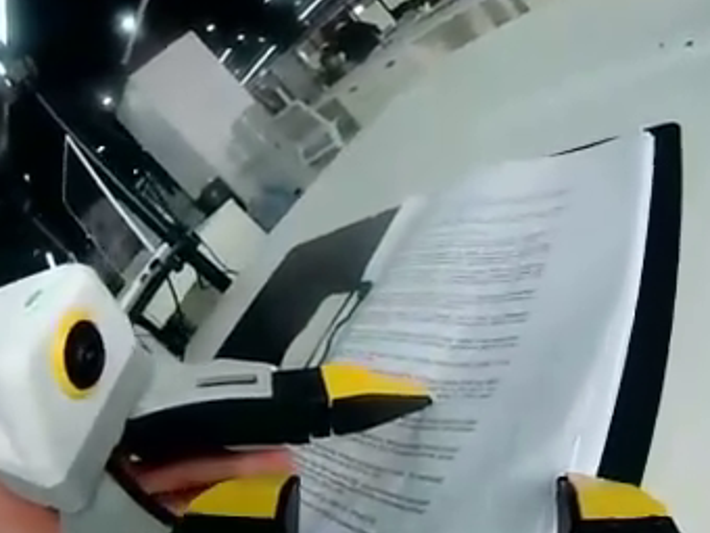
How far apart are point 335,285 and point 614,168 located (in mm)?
253

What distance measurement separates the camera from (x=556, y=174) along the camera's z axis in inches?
9.92

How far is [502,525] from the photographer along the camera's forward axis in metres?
0.115

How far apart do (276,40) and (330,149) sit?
2294 mm

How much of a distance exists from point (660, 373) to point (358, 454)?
137 millimetres

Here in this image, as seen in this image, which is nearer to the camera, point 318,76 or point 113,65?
point 113,65

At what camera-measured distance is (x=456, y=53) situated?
3.048ft

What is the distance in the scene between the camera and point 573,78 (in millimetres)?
365

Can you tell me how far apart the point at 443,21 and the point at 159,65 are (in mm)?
3270

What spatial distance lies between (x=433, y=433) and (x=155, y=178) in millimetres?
5203

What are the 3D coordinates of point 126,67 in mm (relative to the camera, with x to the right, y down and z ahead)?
(-2563, -2164, 4024)

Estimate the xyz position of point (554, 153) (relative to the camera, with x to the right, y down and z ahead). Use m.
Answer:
(0.139, -0.082, 0.284)

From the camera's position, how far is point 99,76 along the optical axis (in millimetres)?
3789

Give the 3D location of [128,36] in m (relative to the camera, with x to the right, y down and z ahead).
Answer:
(-2.350, -2.300, 3.588)

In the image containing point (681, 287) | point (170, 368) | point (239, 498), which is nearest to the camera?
point (239, 498)

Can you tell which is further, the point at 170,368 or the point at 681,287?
the point at 170,368

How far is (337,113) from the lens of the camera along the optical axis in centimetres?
323.6

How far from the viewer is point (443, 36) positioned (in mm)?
2551

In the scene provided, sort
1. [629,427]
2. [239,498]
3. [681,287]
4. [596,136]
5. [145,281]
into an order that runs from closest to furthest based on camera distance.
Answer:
1. [239,498]
2. [629,427]
3. [681,287]
4. [596,136]
5. [145,281]

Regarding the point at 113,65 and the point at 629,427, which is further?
the point at 113,65

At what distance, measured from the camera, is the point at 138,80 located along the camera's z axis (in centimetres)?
400.9

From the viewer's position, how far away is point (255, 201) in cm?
426.9

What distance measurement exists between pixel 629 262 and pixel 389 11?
521.2 centimetres
